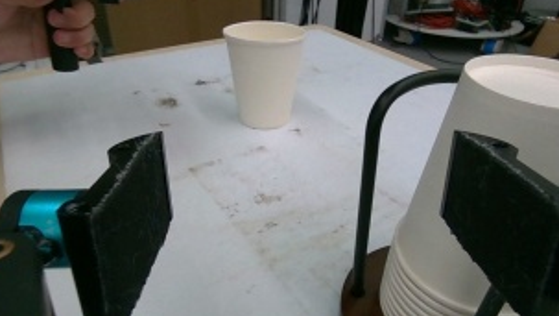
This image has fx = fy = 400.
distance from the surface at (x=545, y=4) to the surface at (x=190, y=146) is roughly 386.3 cm
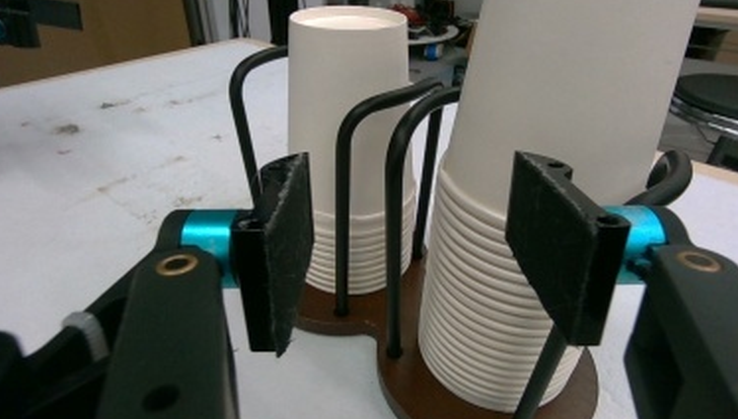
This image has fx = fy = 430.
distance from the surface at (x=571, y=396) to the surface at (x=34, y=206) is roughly 38.3 cm
